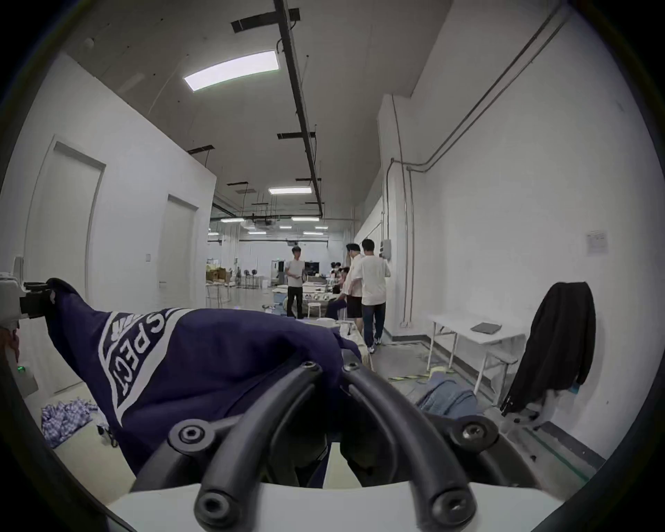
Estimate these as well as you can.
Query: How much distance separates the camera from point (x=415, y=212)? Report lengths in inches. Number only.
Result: 127.0
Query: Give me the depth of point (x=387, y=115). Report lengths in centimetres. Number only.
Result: 331.9
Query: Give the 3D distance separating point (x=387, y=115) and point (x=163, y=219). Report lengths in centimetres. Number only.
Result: 466.3
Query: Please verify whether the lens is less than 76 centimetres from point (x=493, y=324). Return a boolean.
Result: False
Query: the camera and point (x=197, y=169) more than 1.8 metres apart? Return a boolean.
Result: True
